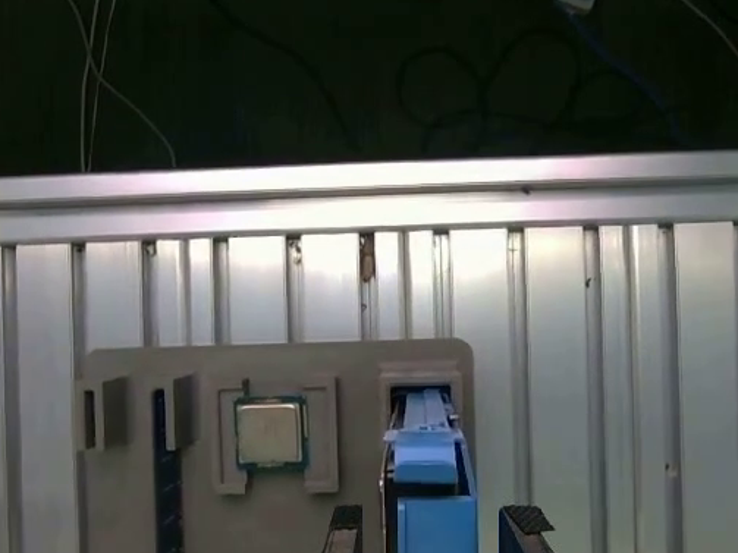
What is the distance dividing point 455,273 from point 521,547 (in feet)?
0.636

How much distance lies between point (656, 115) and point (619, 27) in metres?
0.189

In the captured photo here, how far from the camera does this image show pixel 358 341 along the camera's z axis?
0.305 meters

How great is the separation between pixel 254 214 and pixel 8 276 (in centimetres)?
14.4

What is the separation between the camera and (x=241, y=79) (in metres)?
1.194

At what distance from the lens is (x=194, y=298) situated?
32.0 cm

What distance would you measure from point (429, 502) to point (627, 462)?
0.197 m

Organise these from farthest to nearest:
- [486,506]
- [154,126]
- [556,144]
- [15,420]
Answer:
[154,126], [556,144], [15,420], [486,506]

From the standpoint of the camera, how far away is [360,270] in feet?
1.038

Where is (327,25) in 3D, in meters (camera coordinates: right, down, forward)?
(-0.081, -0.500, 1.185)

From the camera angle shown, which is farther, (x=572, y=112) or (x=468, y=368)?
(x=572, y=112)

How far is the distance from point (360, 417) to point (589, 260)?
14.9cm

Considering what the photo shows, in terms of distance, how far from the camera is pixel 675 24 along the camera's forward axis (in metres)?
1.128

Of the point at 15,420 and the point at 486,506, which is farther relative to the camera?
the point at 15,420

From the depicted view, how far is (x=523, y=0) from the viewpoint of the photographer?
1.154m

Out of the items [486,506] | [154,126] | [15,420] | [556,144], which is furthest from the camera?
[154,126]

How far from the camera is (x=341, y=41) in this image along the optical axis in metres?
1.180

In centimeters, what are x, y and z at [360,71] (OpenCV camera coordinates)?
(-1.6, -40.6, 117.2)

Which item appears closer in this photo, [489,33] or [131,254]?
[131,254]

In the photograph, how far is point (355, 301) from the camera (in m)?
0.314

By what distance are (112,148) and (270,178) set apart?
3.365 ft

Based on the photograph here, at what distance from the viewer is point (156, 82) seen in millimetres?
1212

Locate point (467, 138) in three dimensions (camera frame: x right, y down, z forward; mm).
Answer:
(192, -268, 1139)
